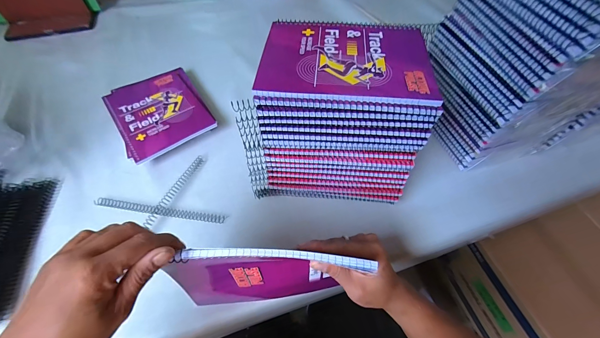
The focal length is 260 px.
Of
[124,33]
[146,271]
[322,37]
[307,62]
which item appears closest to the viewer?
[146,271]

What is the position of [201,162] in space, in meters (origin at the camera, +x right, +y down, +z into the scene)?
(-0.172, -0.012, 0.460)

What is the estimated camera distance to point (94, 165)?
1.526ft

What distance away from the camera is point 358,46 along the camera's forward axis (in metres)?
0.326

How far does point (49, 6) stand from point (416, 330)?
1.126 m

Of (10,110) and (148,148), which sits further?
(10,110)

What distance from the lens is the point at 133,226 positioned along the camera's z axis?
225 mm

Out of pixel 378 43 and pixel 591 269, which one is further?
pixel 591 269

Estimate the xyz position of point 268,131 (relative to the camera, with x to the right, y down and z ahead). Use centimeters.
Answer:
(-3.7, -4.4, 30.9)

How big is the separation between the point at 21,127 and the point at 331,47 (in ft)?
1.977

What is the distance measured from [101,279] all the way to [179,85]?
0.444 m

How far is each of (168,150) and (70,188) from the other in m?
0.160

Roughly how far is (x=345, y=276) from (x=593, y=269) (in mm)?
942

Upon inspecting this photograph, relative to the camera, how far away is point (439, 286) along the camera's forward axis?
0.955 meters

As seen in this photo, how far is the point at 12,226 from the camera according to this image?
373 mm

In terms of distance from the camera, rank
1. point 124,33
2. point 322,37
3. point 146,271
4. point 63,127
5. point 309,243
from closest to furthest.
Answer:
point 146,271 → point 309,243 → point 322,37 → point 63,127 → point 124,33

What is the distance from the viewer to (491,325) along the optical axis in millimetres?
771

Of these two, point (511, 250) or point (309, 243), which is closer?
point (309, 243)

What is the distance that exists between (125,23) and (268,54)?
654 mm

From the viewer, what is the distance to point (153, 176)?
448mm

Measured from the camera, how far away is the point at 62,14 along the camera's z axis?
2.473 feet

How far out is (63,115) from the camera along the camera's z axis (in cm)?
53.8

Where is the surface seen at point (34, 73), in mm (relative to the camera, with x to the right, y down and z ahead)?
(-601, -215, 598)
